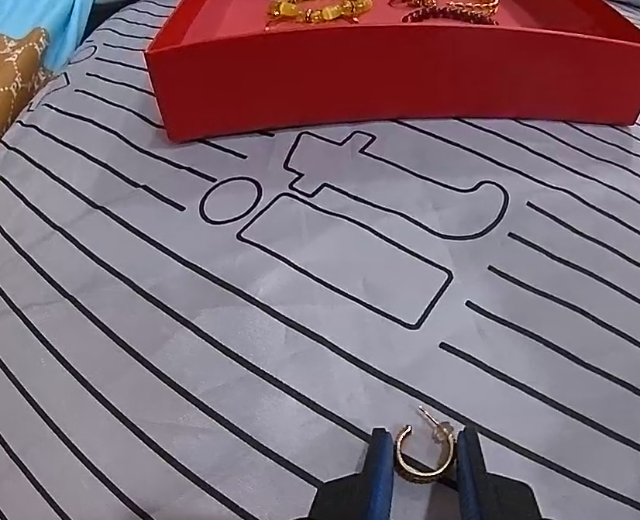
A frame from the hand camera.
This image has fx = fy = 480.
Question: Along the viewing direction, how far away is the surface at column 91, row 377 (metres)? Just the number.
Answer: 0.144

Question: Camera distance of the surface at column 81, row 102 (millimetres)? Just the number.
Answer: 258

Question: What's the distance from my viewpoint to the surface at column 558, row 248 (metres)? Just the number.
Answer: 0.162

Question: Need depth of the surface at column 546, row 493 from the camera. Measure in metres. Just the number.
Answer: 0.109

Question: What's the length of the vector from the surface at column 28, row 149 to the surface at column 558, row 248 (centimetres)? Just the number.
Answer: 27.7

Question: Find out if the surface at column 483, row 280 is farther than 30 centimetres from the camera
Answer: No.

